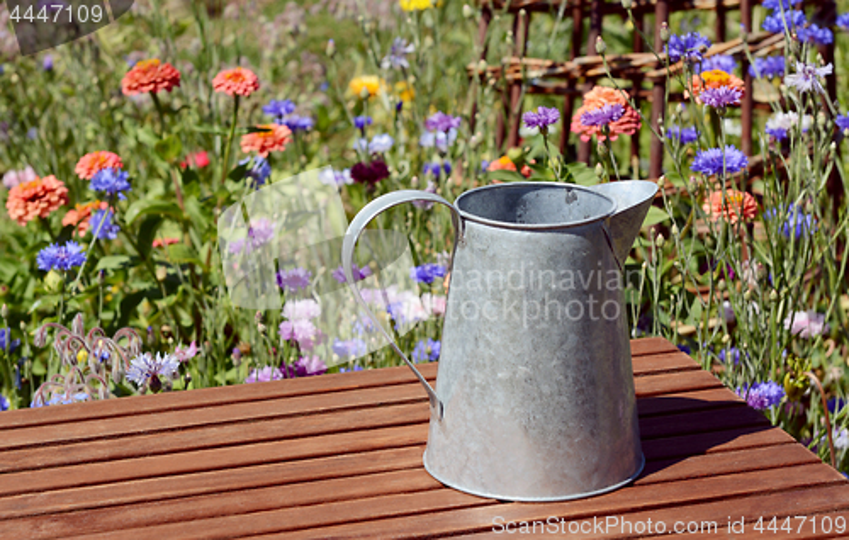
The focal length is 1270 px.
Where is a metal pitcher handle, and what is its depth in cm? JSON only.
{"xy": [352, 245], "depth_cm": 80.5}
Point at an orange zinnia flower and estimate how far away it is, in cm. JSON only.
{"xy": [600, 102], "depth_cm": 127.3}
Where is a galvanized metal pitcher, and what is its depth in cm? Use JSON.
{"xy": [532, 340], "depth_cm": 82.6}
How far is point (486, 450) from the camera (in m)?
0.845
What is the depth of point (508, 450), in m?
0.840
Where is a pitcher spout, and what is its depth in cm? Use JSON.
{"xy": [627, 211], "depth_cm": 84.0}
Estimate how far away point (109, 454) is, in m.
0.936
